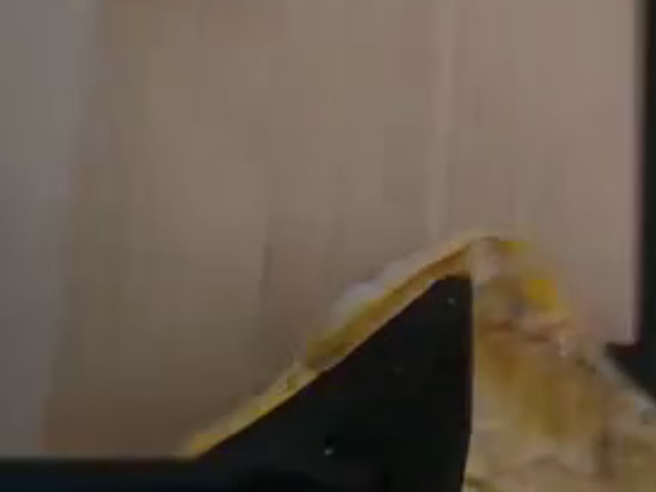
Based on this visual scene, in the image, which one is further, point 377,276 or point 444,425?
point 377,276

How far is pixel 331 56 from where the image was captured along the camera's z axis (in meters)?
0.206

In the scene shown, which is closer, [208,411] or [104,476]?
[104,476]

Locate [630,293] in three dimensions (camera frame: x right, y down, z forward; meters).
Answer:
(0.084, 0.014, 0.208)

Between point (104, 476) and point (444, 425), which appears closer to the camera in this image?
point (104, 476)

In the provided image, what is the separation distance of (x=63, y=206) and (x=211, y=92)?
0.139ft

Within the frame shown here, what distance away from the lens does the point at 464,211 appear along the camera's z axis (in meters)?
0.207

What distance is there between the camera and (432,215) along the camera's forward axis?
0.677 ft

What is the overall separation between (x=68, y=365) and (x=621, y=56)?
164 mm

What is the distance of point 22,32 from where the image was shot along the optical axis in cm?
19.9

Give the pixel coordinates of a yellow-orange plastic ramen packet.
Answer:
(524, 440)

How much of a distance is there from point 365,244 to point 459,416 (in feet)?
0.375

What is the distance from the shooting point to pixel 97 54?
200mm

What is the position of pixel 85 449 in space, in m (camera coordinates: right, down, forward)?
(-0.052, 0.045, 0.196)

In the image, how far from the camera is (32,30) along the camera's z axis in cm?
19.9

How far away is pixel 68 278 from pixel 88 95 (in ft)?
0.142

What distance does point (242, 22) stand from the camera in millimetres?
204

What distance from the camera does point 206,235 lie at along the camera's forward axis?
0.201m
